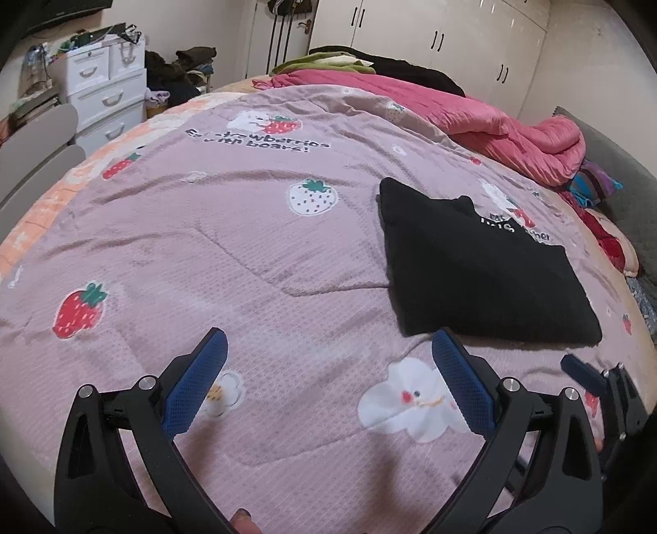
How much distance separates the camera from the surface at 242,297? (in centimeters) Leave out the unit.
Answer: 18.6
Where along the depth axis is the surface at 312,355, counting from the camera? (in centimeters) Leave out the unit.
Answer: 16.3
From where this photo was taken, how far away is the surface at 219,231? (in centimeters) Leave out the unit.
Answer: 23.1
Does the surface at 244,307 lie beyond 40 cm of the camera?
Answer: nope
